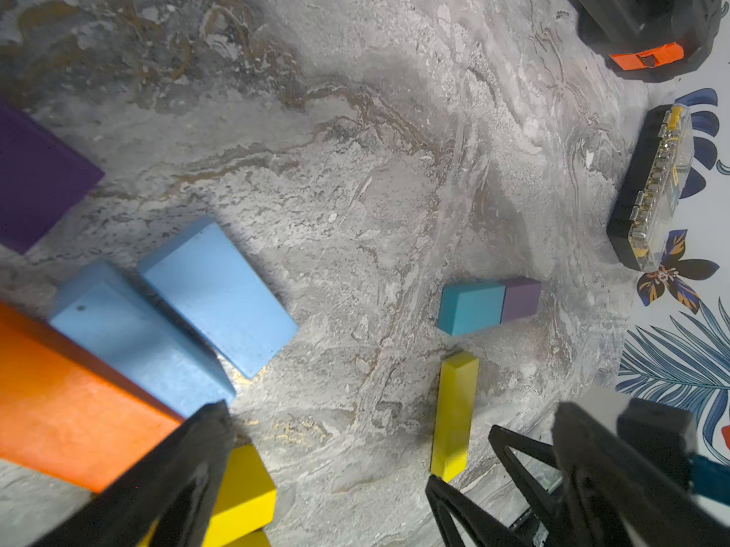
Question: How far from the tips of my gripper is the teal block at <472, 303>, in centimetres? Round it.
Answer: It's 16 cm.

Question: Which sits nearest the claw tips: the long yellow block at <461, 366> or the orange block at <9, 396>?
Answer: Pretty sure it's the orange block.

